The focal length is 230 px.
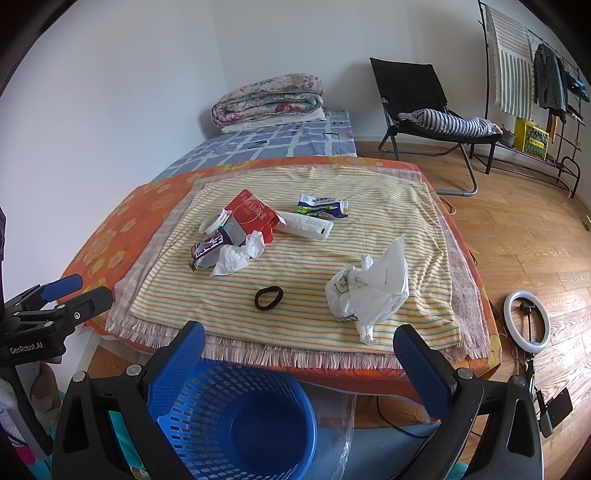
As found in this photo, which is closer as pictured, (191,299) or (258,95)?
(191,299)

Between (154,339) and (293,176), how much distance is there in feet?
1.60

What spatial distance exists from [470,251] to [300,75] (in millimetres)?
1285

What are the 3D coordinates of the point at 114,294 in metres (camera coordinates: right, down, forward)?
(-0.394, 0.081, 0.367)

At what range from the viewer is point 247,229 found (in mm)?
380

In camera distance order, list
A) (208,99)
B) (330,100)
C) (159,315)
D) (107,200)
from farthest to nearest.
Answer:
1. (330,100)
2. (208,99)
3. (107,200)
4. (159,315)

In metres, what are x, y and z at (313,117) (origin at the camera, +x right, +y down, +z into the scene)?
(0.101, -0.878, 1.235)

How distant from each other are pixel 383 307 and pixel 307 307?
115 millimetres

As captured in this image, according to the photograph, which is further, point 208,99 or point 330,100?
point 330,100

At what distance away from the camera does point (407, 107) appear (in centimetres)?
113.9

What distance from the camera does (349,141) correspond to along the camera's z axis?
2.768 ft

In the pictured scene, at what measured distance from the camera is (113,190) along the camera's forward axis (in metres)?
0.74

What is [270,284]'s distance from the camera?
0.33 meters

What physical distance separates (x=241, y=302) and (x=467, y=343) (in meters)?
0.32

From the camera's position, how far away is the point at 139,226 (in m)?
0.55

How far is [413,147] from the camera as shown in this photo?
1.53 m

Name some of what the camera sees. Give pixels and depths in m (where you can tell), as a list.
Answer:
- black chair (425, 103): 1.111 m
- ring light (526, 321)
- white plastic bag (369, 292): 0.234 m
- clothes rack (487, 61)
- white tray (307, 225): 0.380 m
- black hair tie (269, 297)

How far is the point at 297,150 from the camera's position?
2.700 ft
